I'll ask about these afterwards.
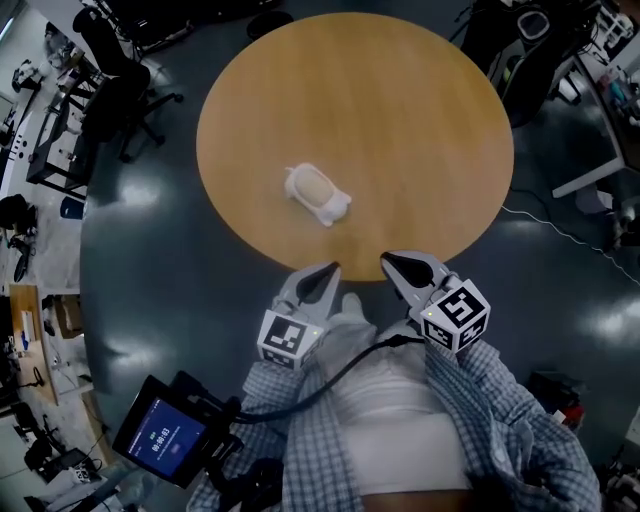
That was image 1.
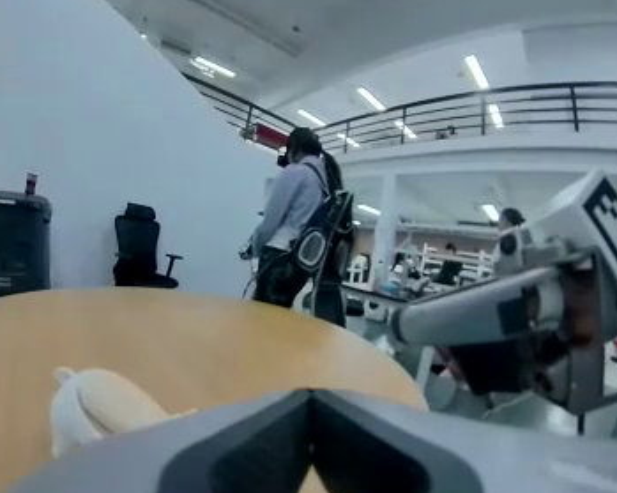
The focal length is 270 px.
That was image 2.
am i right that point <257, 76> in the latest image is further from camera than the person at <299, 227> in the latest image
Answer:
yes
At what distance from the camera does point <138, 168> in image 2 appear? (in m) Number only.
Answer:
2.30
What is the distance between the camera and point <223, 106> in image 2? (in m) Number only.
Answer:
4.48
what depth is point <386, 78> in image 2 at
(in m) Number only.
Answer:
5.08
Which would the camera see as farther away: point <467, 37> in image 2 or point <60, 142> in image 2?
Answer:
point <467, 37> in image 2
